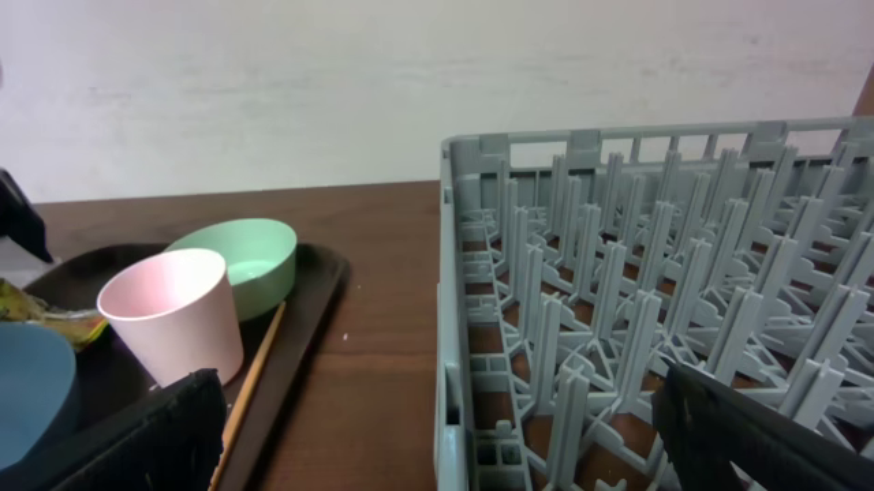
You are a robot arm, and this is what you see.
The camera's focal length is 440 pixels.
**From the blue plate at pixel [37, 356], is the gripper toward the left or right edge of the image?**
right

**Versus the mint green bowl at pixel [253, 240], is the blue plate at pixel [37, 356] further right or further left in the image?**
left

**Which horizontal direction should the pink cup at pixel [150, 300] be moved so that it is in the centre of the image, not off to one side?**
right

